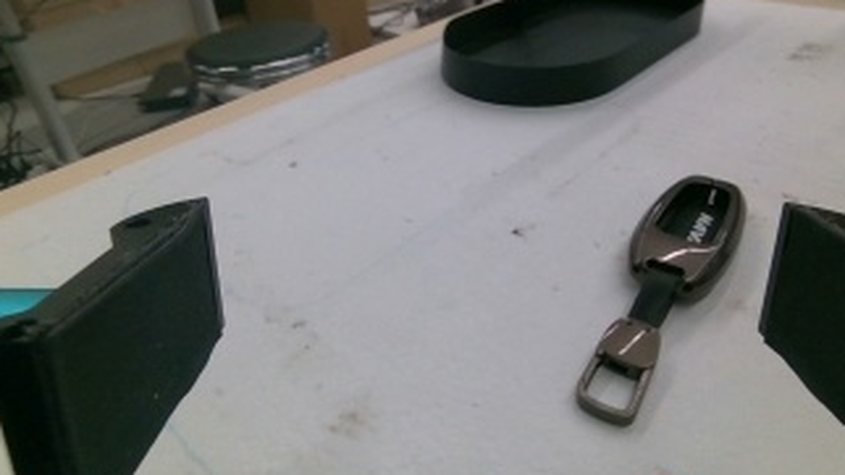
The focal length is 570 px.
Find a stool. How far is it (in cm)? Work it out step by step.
Position in the image: (261, 53)
Edge pixels: (194, 75), (324, 32)
Apparent size = sqrt((324 - 194)^2 + (75 - 32)^2) = 137 px
True size ≈ 29.1 cm
Distance = focal length * true size / apparent size = 570 * 29.1 / 137 = 121.1 cm
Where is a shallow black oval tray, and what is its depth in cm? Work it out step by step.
Position in the image: (547, 48)
Edge pixels: (444, 40), (686, 40)
Apparent size = 686 - 444 = 242 px
True size ≈ 20.8 cm
Distance = focal length * true size / apparent size = 570 * 20.8 / 242 = 49.0 cm
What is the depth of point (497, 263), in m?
0.271
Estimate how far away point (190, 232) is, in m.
0.082
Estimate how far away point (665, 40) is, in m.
0.467
